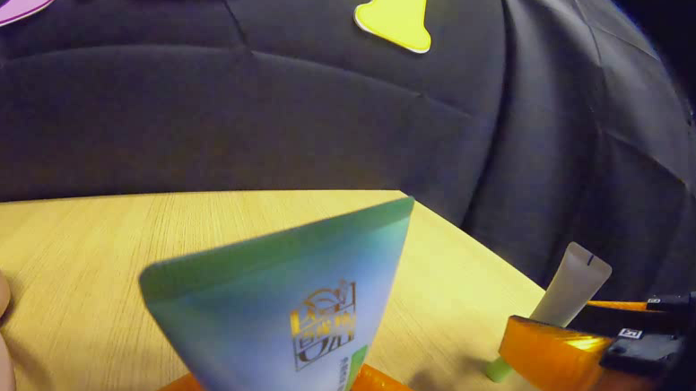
Input: What is the depth value of pixel (508,138), in millimetres? No need to be exact. Number only.
Output: 631
Input: how far away is pixel (390,35) from the camera in this shot
I need it in millimetres. No need to be exact. Number only.
Output: 394
Input: How far from pixel (513,133) is pixel (390,35), in millimetres? No need to be exact. Number only.
Output: 421
Input: Estimate the distance between the camera and pixel (453,88). I need it in millimetres. No need to be exact. Number only.
Output: 509
Input: Is the separation between pixel (375,19) and the camera under 210 mm? Write 1 for yes and 0 for no.
Output: 0
Input: How do pixel (319,47) and pixel (513,133) compare, which is closer to the camera?
Output: pixel (319,47)
